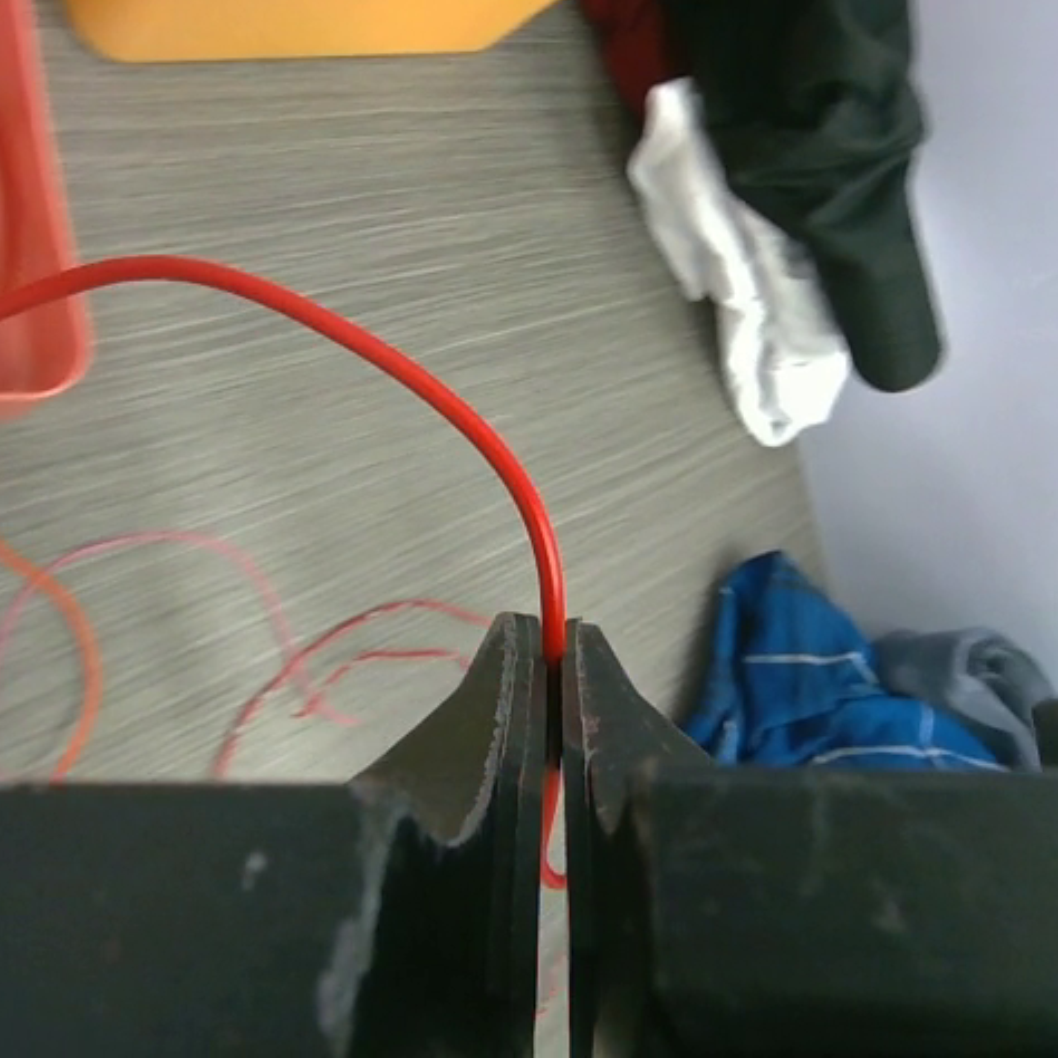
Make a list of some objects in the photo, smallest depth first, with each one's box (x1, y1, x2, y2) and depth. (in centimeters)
blue cloth: [683, 551, 1000, 770]; 44.5 cm
gray cloth: [875, 629, 1054, 770]; 45.1 cm
white cloth: [627, 78, 850, 446]; 45.6 cm

